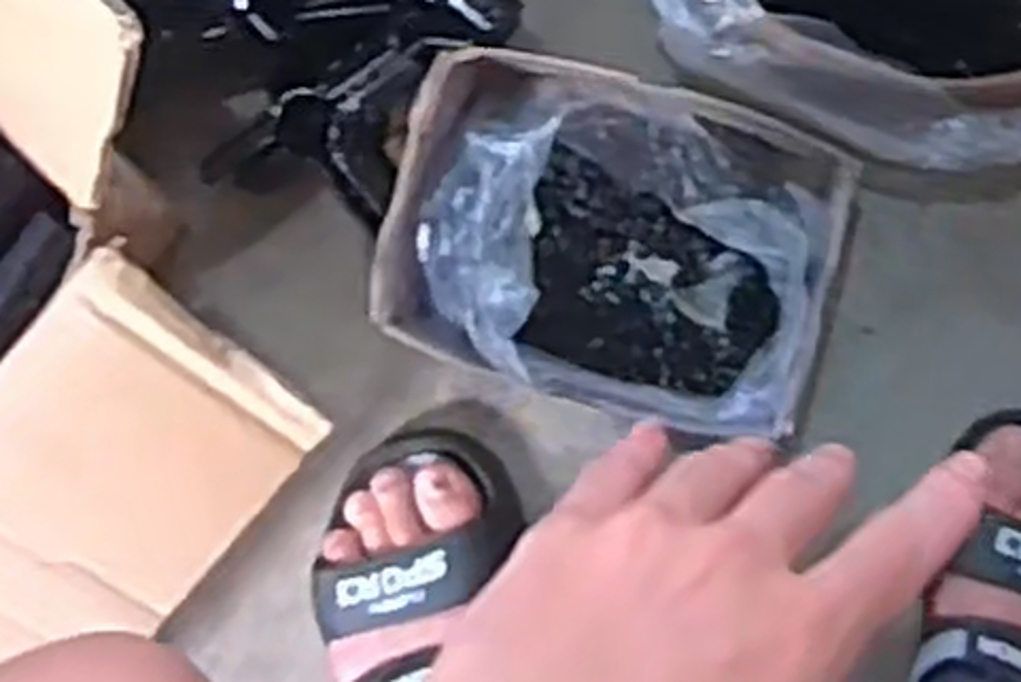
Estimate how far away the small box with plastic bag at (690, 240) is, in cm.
73.9
